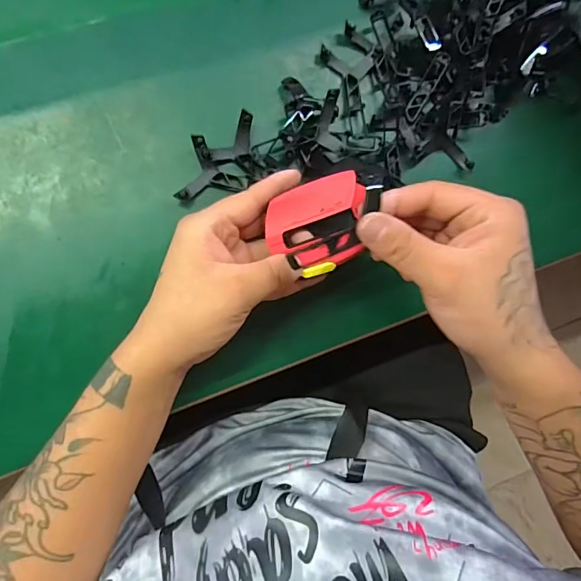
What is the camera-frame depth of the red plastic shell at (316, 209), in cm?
33.0
